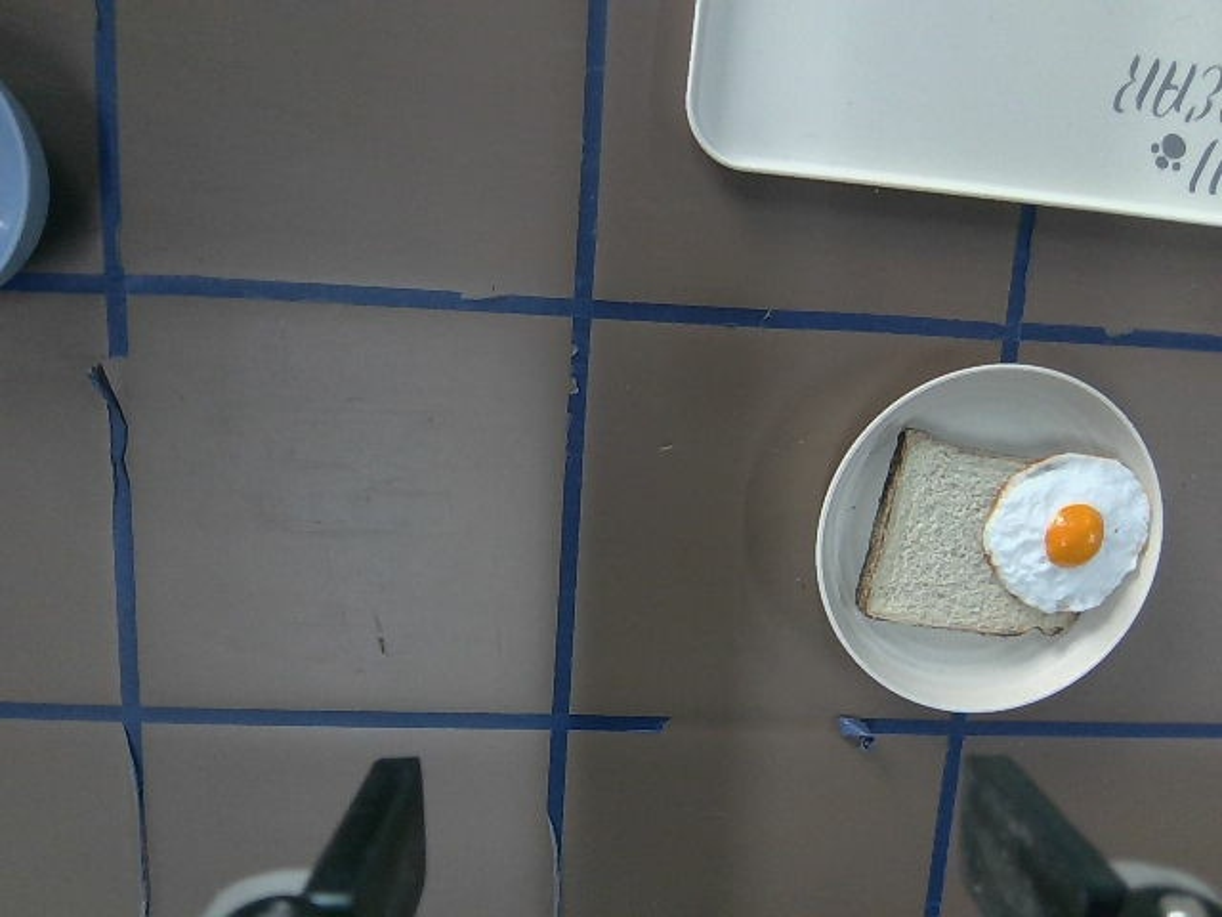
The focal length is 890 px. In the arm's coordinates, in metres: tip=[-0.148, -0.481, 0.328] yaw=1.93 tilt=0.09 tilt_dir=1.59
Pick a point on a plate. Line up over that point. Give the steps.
Plate: pixel (993, 392)
Going straight down, the gripper lands at: (593, 481)
Offset right in the image ≈ 0.220 m
Offset up in the image ≈ 0.045 m
Image right, in the arm's axes = (cos(yaw), sin(yaw)) = (cos(1.93), sin(1.93)) = (-0.352, 0.936)
Image up, in the arm's axes = (-sin(yaw), cos(yaw)) = (-0.936, -0.352)
Move = offset right · image right + offset up · image up = 0.220 · (-0.352, 0.936) + 0.045 · (-0.936, -0.352) = (-0.120, 0.190) m
New position = tip + move = (-0.148, -0.481) + (-0.120, 0.190) = (-0.268, -0.291) m
Length of the move = √((-0.120)² + 0.190²) = 0.225 m
Lined up before the move (within 0.02 m)? 0.225 ≥ 0.02, so no
